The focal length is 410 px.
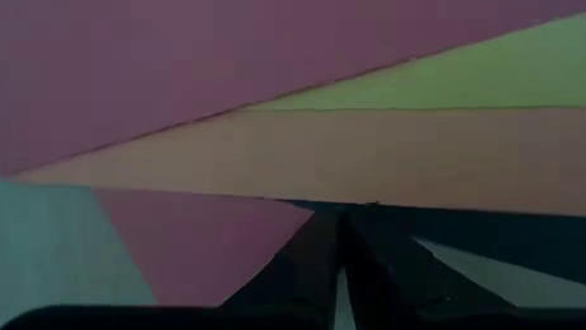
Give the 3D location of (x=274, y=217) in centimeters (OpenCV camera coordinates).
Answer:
(-0.5, 1.3, 10.7)

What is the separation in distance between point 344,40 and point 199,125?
43mm

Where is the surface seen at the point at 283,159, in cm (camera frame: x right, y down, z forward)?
(-0.2, -0.1, 10.3)

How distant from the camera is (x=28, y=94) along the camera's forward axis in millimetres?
121

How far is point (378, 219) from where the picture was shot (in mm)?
93

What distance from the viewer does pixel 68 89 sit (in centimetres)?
11.7

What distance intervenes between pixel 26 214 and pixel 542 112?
146mm

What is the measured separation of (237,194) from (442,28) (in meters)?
0.063

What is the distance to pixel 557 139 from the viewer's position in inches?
3.32

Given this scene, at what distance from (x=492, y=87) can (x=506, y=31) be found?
1.2 centimetres

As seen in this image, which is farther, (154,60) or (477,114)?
(154,60)

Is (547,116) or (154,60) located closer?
(547,116)

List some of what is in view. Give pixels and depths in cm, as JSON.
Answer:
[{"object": "orange sheet", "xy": [371, 159], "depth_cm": 9.7}]

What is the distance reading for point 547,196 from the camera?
86 mm

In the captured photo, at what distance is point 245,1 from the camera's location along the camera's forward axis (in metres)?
0.102

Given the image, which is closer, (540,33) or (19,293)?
(540,33)

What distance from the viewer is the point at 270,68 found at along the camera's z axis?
101mm

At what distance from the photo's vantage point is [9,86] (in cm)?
12.2
